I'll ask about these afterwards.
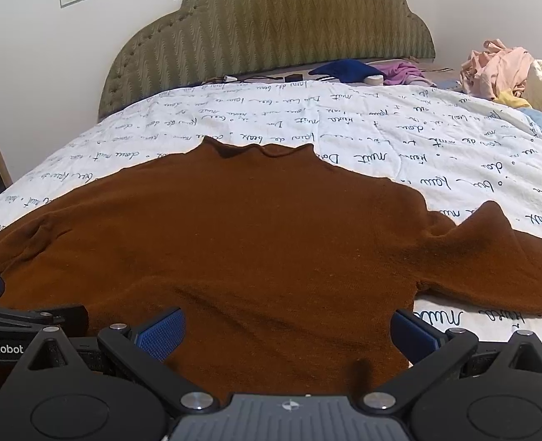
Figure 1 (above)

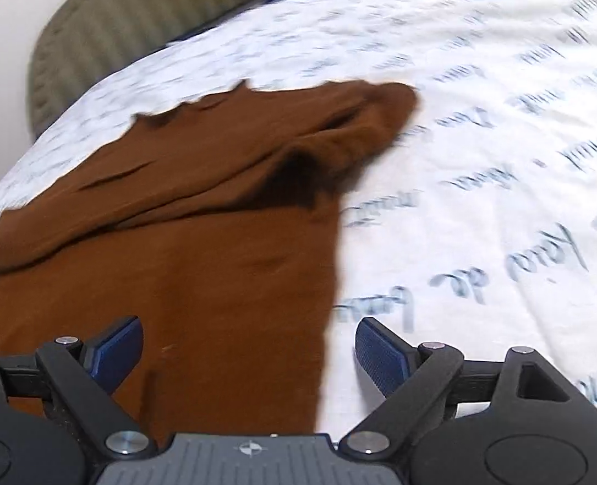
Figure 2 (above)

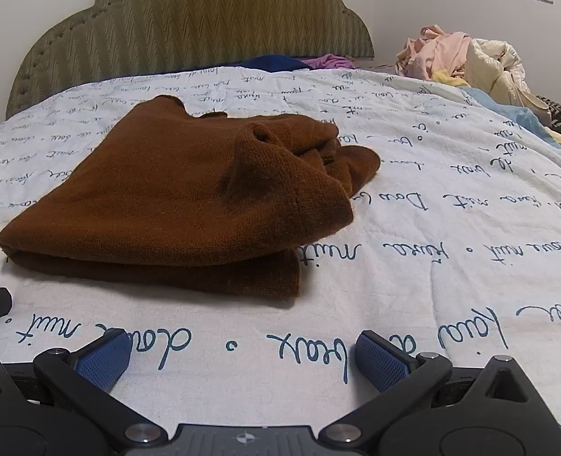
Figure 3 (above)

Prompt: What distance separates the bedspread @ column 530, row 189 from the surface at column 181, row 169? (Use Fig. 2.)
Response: ~26.1 centimeters

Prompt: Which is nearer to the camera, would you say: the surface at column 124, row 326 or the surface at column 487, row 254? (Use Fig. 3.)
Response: The nearer one is the surface at column 124, row 326.

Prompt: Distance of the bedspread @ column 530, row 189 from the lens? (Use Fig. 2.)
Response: It's about 18.9 centimeters away.

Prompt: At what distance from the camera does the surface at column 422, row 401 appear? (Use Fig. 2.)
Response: Looks like 7.3 centimeters.

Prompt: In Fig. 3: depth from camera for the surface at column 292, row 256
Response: Close to 15.2 centimeters.

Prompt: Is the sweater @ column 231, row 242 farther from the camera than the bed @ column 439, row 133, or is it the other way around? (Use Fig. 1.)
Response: The farther one is the bed.

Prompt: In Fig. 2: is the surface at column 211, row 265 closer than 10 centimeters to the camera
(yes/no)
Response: no

